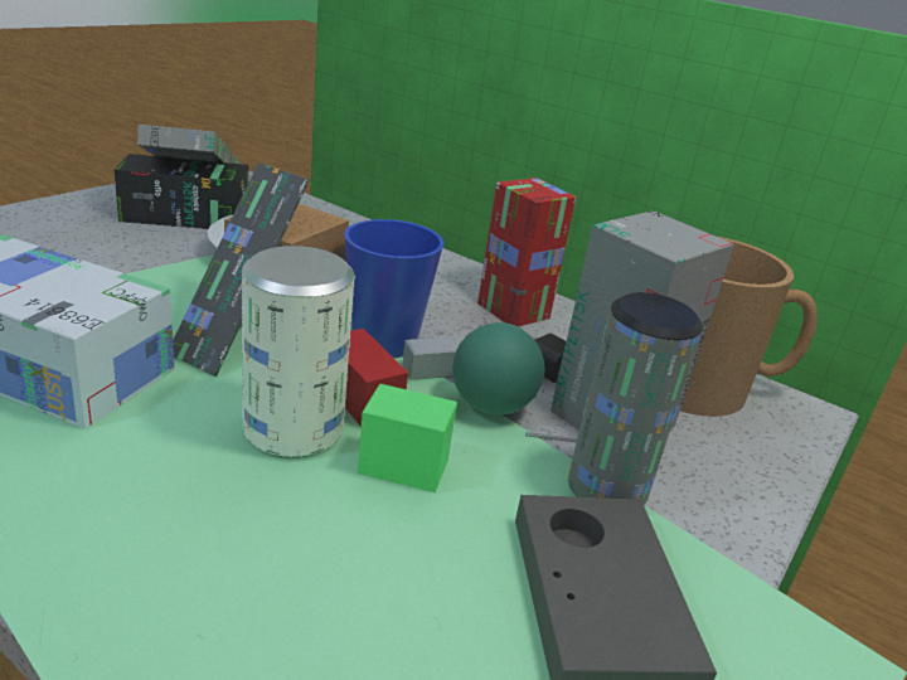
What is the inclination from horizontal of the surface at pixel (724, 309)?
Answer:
90 deg
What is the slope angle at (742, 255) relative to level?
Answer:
90 deg
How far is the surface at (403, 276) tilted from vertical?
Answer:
7 deg
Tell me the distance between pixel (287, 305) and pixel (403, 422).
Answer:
3.8 in
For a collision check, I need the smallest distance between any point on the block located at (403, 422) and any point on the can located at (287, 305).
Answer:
0.8 in
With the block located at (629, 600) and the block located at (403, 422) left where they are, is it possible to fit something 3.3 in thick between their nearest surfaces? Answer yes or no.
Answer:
no
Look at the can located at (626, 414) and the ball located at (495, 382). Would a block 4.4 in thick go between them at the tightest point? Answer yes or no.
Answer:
no
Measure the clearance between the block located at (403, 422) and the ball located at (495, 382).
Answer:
1.8 in
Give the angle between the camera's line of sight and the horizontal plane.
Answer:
29 deg
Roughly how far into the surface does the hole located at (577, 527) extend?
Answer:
0.6 in
